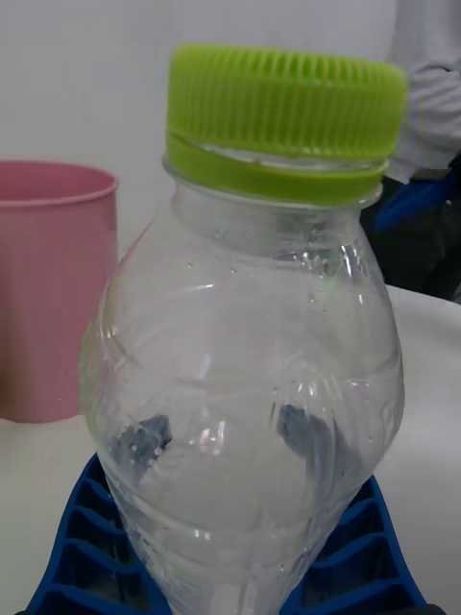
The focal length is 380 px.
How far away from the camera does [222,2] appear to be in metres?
0.73

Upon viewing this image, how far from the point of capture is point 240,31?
0.81m

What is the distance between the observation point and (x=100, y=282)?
1.130 feet

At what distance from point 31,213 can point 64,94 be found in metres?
0.31

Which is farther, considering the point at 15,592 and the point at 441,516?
the point at 441,516

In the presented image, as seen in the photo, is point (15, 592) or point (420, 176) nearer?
point (15, 592)

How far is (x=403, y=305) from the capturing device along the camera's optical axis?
67.5 centimetres

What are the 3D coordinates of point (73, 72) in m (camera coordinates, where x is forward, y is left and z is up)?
(0.485, 0.202, 0.307)

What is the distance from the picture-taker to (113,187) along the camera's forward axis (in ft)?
1.08

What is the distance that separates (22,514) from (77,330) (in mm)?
152

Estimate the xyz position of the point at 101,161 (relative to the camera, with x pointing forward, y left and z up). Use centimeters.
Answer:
(57.0, 19.4, 22.4)

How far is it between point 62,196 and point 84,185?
31 mm

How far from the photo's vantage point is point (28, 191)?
1.300 feet

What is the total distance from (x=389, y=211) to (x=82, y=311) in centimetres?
28.8

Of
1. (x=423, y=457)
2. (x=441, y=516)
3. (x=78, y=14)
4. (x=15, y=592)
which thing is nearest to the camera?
(x=15, y=592)

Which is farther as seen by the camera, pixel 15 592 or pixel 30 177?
pixel 30 177

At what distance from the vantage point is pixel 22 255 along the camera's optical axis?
0.28 metres

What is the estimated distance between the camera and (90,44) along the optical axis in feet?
1.62

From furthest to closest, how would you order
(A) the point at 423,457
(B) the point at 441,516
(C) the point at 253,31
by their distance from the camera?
1. (C) the point at 253,31
2. (A) the point at 423,457
3. (B) the point at 441,516

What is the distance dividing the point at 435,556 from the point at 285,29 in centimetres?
103.7

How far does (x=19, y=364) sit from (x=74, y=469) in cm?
10.5

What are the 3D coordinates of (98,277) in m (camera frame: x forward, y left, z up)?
(0.338, 0.117, 0.029)

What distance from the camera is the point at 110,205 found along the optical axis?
0.33 metres
